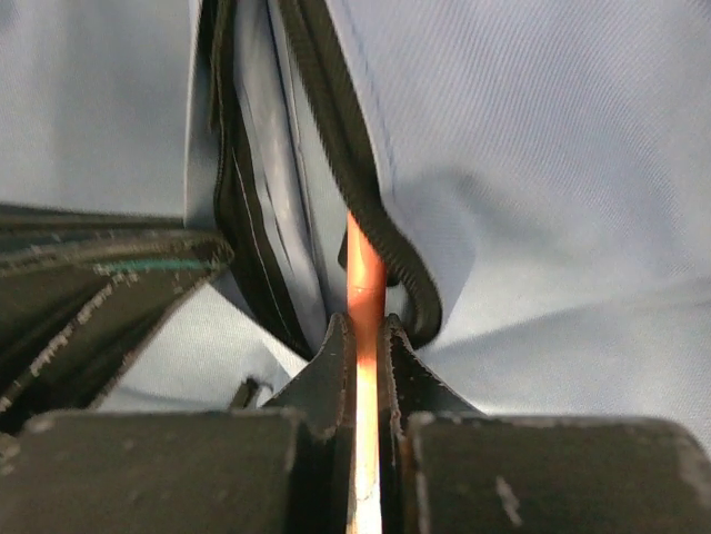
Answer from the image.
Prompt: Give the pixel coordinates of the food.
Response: I can't find the food in this picture.

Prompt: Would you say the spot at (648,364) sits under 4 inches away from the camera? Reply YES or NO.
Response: NO.

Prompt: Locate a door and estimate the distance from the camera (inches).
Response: I can't see the door here.

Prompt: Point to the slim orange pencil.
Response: (363,261)

